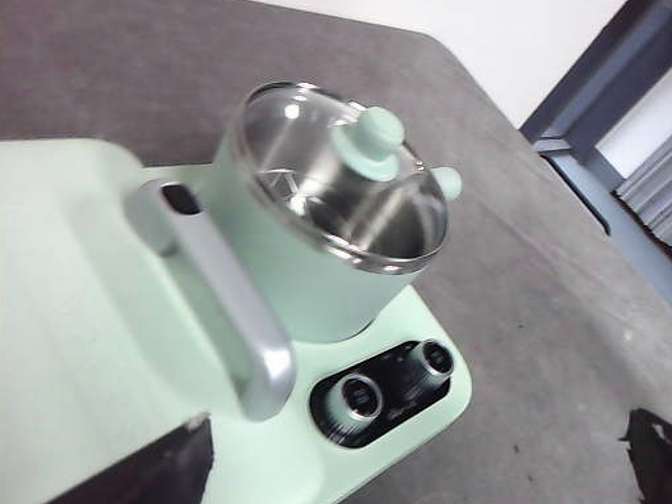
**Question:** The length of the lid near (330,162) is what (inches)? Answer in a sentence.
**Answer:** The object referred to as the lid near (330,162) is roughly 6.1in long.

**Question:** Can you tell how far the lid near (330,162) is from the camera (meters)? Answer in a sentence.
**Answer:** The lid near (330,162) lies at roughly 0.391m from the camera.

